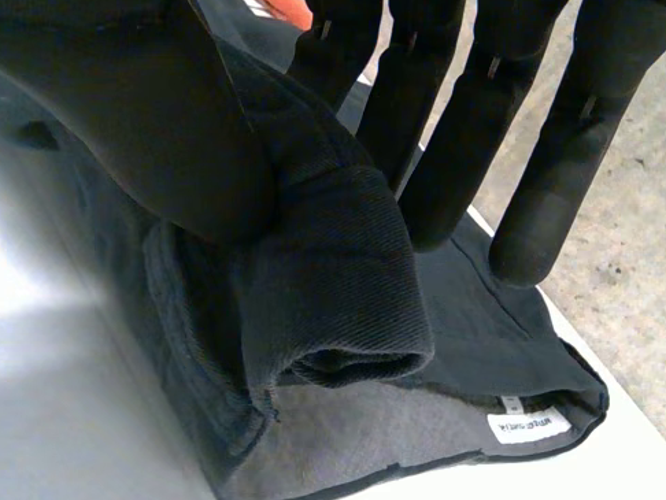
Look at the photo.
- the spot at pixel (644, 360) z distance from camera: 564 millimeters.
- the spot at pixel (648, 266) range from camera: 559 millimeters.
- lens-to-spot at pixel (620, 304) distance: 575 millimeters.
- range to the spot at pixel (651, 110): 555 millimeters.
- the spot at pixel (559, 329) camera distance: 573 millimeters.
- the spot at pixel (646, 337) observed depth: 563 millimeters.
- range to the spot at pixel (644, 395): 564 millimeters.
